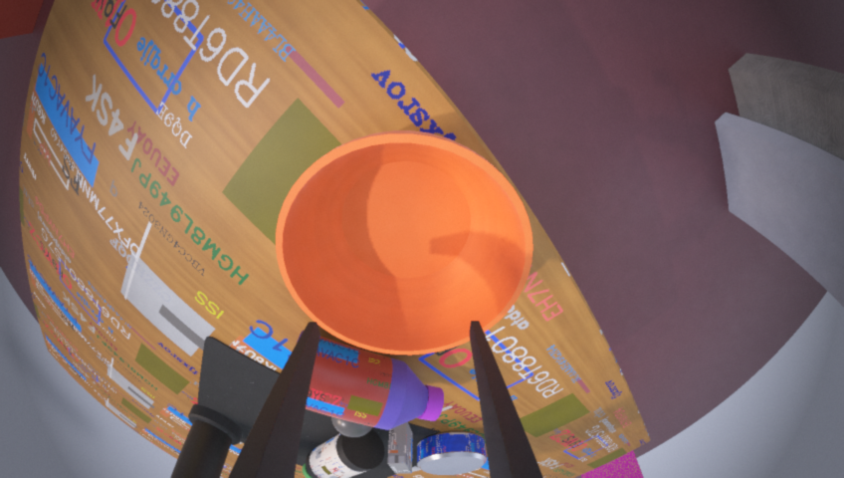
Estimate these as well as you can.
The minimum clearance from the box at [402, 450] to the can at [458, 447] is 0.016 metres.
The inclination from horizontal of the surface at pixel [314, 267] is 69°.
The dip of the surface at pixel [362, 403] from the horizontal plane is 34°.
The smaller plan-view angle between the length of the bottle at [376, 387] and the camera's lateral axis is 23°.
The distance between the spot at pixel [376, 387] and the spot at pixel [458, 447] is 0.175 metres.
